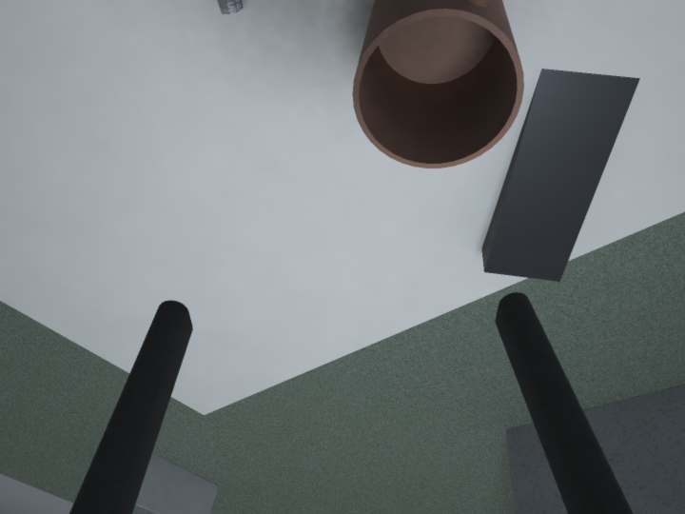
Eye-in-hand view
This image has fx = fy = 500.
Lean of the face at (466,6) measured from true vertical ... 1 degree
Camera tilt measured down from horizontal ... 45 degrees
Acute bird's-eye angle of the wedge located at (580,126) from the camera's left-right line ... 87 degrees
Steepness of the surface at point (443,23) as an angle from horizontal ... 0 degrees
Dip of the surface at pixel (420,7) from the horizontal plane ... 89 degrees
